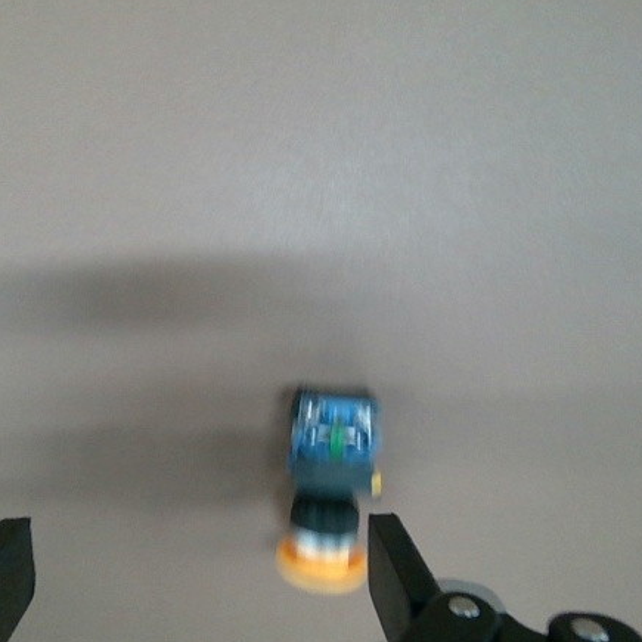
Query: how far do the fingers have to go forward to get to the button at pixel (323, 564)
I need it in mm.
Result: 61
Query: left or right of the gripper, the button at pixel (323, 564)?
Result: right
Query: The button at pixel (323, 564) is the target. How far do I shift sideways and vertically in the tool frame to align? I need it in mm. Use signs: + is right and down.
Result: (46, 48)
